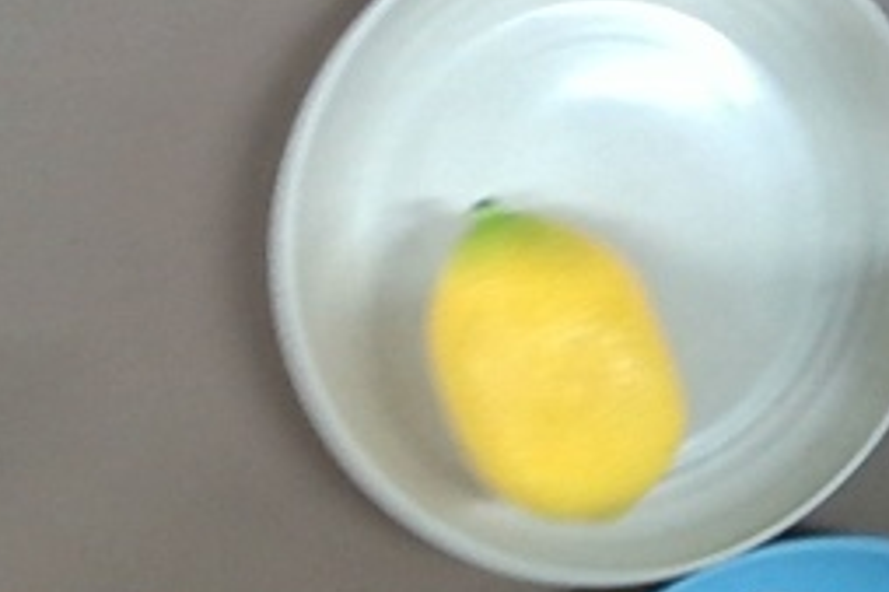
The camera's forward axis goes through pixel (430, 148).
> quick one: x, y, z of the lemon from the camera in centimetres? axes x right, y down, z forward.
(3.0, 5.2, 34.8)
